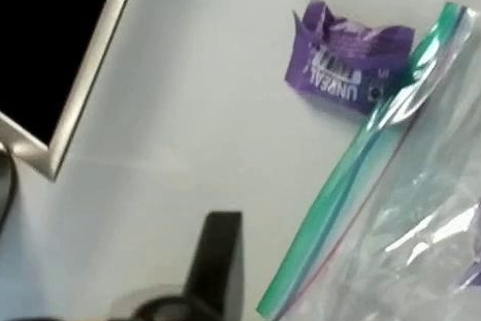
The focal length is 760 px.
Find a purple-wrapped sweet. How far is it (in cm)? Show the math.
Pixel: (348, 64)
Opposite edges: (333, 101), (357, 23)
Size in pixels = √((357 − 333)² + (101 − 23)²) = 82 px
Real size ≈ 4.1 cm
Distance from the camera = focal length × real size / size in pixels = 760 × 4.1 / 82 = 38.0 cm
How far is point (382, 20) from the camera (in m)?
0.383
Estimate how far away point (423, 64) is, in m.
0.357
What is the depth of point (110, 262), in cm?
47.6
